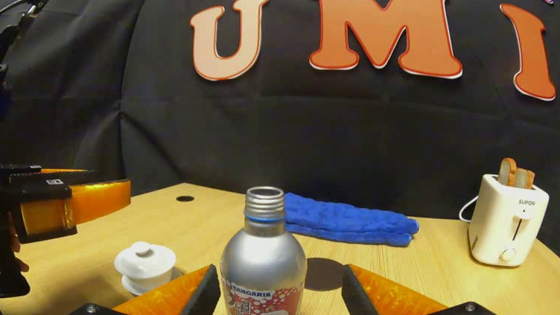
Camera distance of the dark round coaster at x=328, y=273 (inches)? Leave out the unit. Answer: 12.5
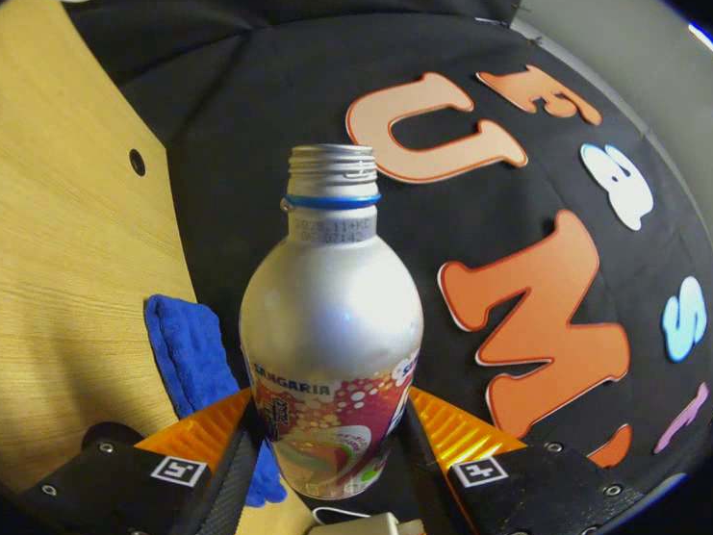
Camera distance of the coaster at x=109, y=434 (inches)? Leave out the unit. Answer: 5.7
